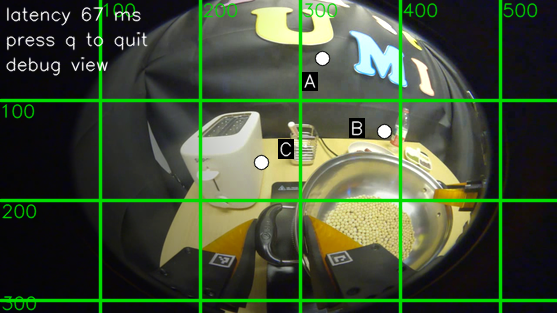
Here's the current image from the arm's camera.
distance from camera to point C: 0.380 meters
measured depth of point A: 0.371 meters
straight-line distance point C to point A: 0.493 meters
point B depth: 0.543 meters
